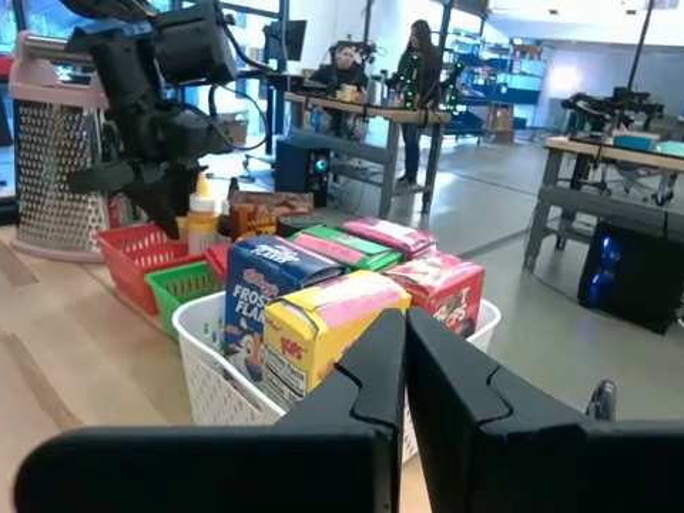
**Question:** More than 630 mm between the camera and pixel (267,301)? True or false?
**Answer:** False

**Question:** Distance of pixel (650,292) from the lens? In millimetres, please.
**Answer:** About 1815 mm.

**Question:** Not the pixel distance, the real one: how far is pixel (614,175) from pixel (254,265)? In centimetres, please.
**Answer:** ~279.9 cm

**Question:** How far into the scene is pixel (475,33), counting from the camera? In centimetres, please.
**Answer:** Roughly 369.0 cm.

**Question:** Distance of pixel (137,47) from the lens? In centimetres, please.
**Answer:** I'd say 45.6 cm.

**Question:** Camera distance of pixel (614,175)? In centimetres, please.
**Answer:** Its depth is about 252.3 cm.

